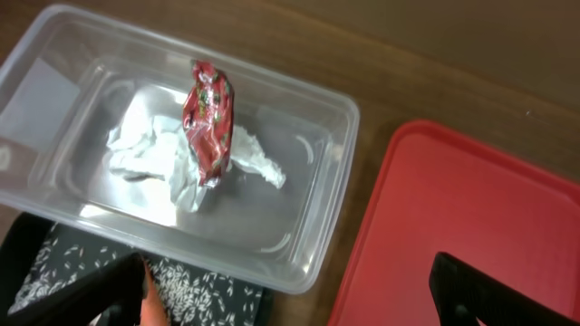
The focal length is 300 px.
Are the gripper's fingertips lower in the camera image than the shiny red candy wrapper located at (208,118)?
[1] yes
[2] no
[1]
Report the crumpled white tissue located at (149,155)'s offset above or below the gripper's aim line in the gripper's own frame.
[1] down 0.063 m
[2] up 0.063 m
[1]
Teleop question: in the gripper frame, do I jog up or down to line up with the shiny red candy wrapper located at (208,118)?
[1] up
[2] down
[2]
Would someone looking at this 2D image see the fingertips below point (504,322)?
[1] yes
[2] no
[2]
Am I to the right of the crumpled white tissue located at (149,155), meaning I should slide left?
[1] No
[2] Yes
[2]
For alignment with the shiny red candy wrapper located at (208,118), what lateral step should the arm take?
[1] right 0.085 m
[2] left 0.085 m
[2]
